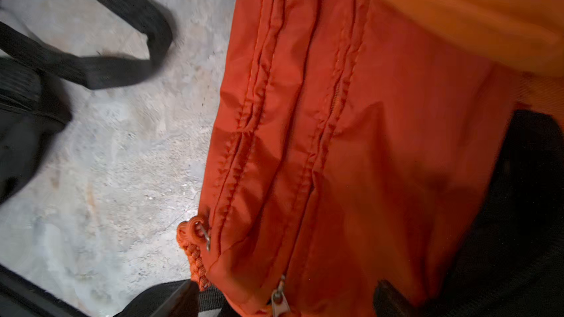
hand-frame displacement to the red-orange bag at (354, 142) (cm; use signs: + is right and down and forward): [4.3, -3.9, 6.7]
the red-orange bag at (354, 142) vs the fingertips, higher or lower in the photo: higher
